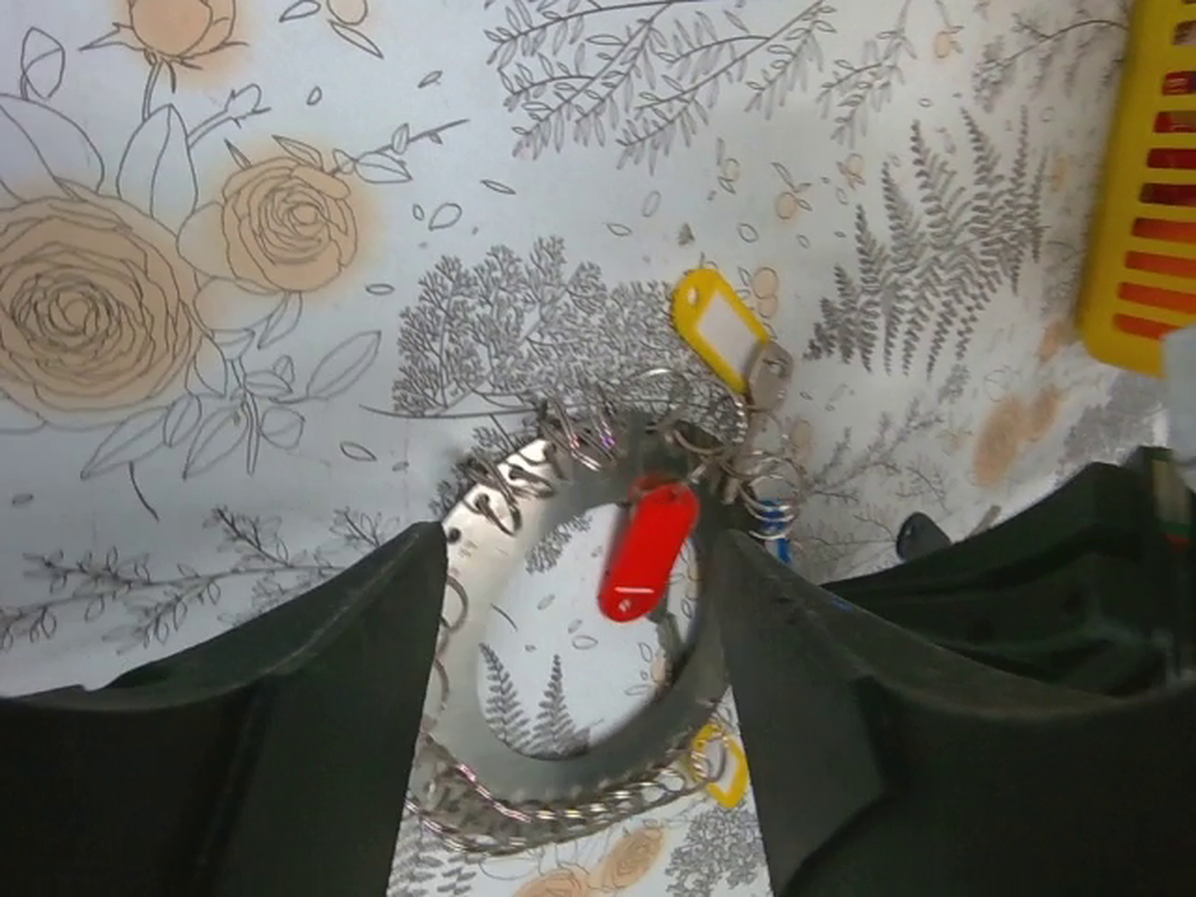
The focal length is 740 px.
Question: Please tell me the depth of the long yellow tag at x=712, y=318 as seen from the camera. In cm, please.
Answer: 21.9 cm

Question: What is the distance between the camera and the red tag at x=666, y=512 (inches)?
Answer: 8.7 in

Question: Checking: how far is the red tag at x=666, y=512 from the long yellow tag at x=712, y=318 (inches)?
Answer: 2.4 in

